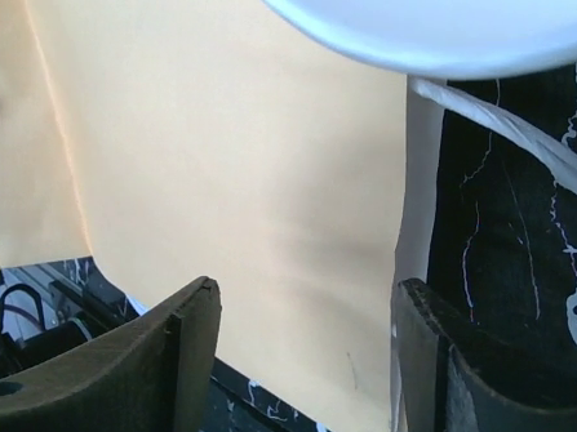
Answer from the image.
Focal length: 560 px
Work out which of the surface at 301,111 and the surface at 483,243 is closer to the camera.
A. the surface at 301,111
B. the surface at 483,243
A
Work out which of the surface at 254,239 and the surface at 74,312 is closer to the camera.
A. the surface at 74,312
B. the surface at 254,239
B
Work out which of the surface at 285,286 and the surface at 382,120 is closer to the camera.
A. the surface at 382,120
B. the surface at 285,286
A
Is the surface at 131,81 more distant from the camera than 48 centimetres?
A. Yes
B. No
B
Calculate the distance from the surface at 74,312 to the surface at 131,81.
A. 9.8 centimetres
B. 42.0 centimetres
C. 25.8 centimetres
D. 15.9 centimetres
B
